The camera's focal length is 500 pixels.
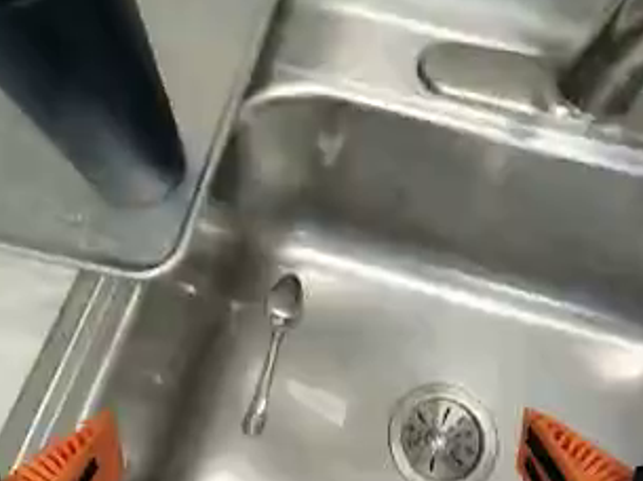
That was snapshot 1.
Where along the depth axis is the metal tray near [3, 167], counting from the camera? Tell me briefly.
368 mm.
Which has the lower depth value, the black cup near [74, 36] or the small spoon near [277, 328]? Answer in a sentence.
Pretty sure it's the black cup.
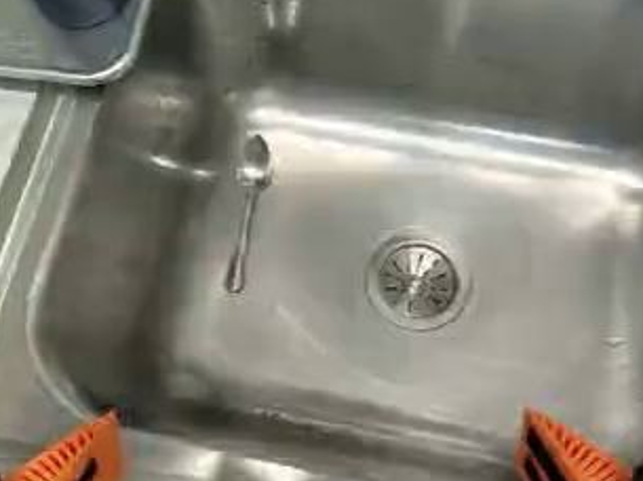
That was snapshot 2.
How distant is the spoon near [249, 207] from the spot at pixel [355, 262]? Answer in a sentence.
My estimate is 131 mm.
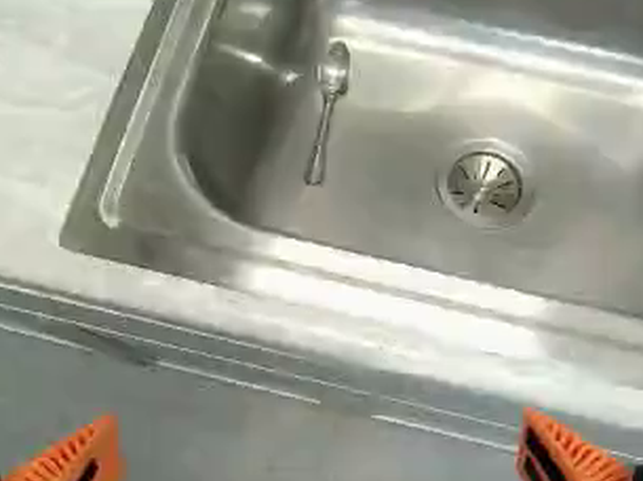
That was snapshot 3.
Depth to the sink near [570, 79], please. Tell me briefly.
Close to 619 mm.
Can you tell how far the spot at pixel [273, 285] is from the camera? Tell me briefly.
Looks like 314 mm.
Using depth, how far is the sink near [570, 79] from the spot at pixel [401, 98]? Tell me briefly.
Approximately 196 mm.
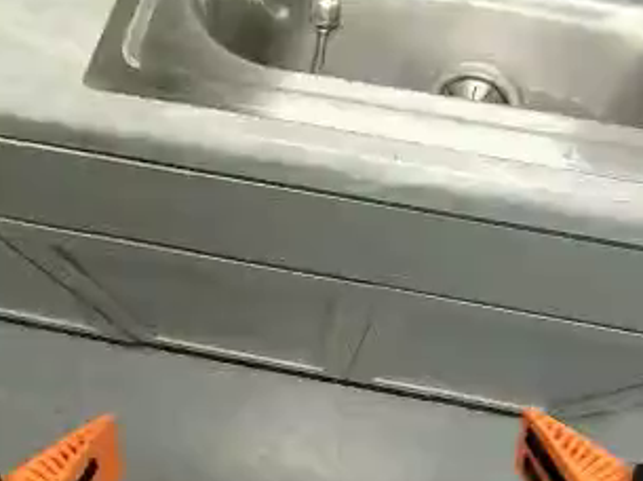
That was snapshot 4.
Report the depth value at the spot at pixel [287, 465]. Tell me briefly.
Roughly 992 mm.
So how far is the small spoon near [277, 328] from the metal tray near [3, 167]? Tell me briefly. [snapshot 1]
Roughly 286 mm in a straight line.
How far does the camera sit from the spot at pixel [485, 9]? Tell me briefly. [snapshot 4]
Around 684 mm.
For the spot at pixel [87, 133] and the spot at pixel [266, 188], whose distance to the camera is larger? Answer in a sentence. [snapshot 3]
The spot at pixel [266, 188], it's more distant.
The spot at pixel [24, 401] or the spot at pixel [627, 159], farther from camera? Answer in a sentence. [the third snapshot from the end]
The spot at pixel [627, 159] is further away.
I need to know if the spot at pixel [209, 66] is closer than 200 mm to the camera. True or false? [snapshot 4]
False
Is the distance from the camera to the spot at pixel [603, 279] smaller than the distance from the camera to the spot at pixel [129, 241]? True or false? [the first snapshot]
False
